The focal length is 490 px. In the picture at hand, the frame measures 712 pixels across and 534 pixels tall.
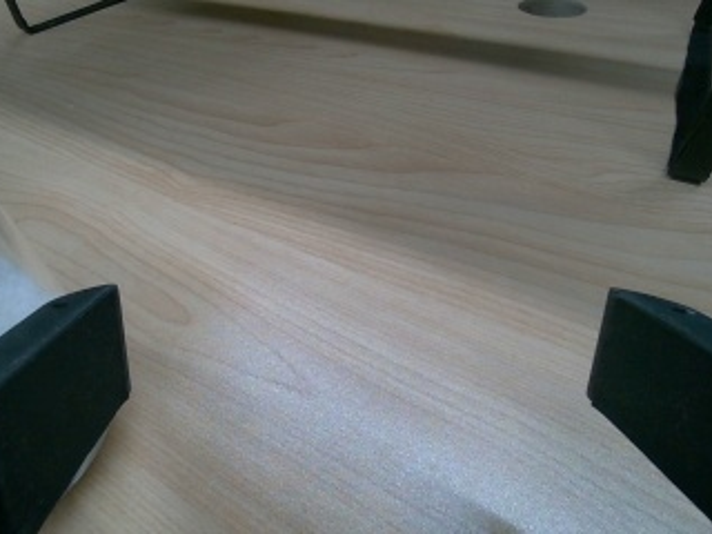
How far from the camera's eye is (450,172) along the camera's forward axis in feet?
0.977

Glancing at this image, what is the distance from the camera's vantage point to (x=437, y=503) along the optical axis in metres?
0.158

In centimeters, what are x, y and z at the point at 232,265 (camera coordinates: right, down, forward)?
(-6.2, -0.1, 23.7)

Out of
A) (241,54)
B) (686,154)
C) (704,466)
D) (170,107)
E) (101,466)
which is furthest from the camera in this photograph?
(241,54)

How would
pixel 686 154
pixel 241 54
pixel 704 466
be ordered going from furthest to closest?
pixel 241 54
pixel 686 154
pixel 704 466

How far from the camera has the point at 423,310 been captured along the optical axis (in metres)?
0.220

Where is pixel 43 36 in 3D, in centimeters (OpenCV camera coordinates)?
(-33.9, -25.0, 49.2)

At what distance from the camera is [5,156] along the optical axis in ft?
1.015

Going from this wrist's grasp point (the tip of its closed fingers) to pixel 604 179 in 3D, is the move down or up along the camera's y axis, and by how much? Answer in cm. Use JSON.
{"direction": "up", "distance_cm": 5.7}

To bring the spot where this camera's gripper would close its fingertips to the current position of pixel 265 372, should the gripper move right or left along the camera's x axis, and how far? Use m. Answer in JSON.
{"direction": "left", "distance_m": 0.035}

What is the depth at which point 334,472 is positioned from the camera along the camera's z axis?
0.536 feet

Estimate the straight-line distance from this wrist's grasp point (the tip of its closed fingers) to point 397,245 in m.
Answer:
0.141

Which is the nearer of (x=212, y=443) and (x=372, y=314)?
(x=212, y=443)

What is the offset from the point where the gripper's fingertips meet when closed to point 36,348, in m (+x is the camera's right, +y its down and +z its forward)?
(-0.043, 0.005, -0.050)

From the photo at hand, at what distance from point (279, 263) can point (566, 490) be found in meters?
0.151

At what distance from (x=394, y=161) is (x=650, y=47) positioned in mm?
288

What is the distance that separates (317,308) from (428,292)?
52mm

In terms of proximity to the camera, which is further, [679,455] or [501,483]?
[501,483]

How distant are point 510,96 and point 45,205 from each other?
32.5 centimetres

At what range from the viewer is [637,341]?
9.0 centimetres

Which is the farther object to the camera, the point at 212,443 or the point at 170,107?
the point at 170,107

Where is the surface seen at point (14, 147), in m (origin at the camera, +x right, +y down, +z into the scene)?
(-0.240, -0.084, 0.318)

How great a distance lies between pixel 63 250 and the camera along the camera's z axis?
240mm

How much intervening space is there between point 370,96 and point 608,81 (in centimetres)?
18.3

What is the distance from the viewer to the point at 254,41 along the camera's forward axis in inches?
18.44

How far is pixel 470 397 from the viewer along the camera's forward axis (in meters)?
0.188

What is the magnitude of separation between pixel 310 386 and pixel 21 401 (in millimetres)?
135
